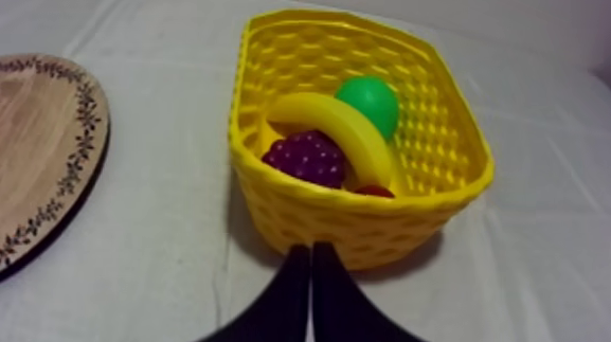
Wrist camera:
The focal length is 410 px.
excess range of the green pear at pixel (370, 101) relative to the yellow basket at pixel (276, 211): 11.4 cm
the banana at pixel (331, 129) depth estimate: 34.3 cm
the banana at pixel (331, 129) → the yellow basket at pixel (276, 211) length: 11.9 cm
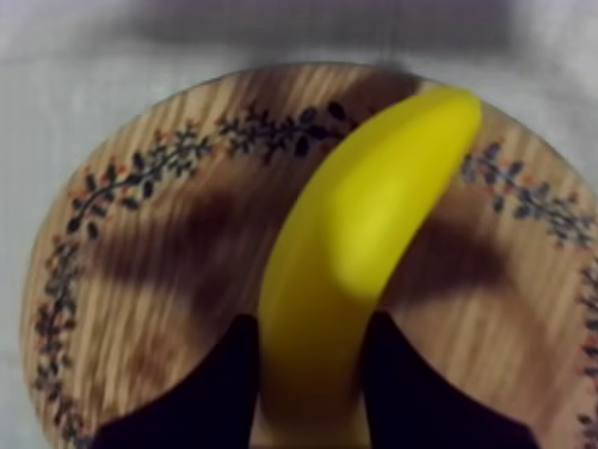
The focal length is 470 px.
excess range of the board at pixel (154, 239) relative to the banana at pixel (369, 203): 8.0 cm
the spot at pixel (478, 190) depth estimate: 16.1 cm
the board at pixel (154, 239) → the banana at pixel (369, 203) length: 11.0 cm
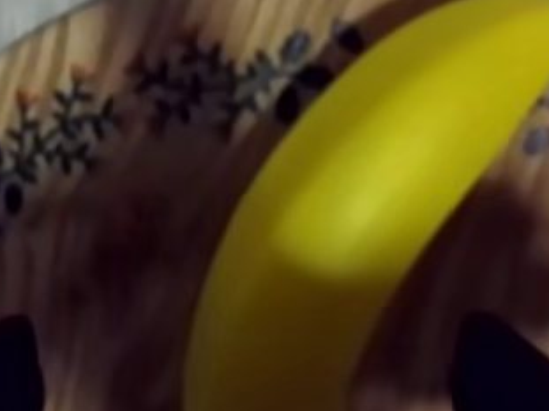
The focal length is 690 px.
excess range of the board at pixel (15, 261) relative to the banana at pixel (368, 226): 4.2 cm
the spot at pixel (401, 291) depth estimate: 15.1 cm
the banana at pixel (368, 226) → the board at pixel (15, 261) length: 8.6 cm
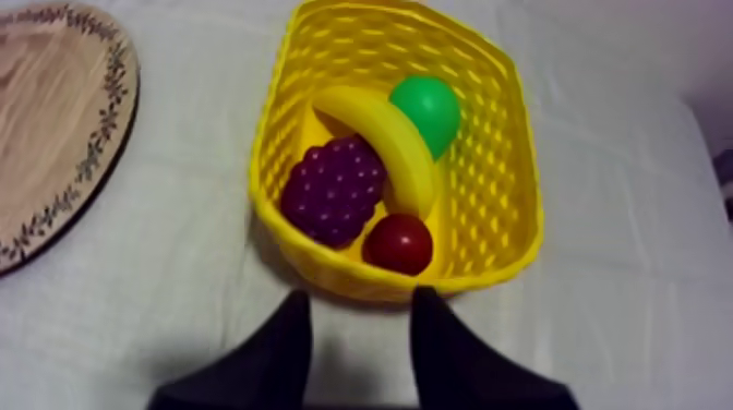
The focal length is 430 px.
the spot at pixel (381, 342) depth estimate: 29.7 cm
the green fruit at pixel (425, 108) → the small red fruit at pixel (398, 243) length: 11.0 cm
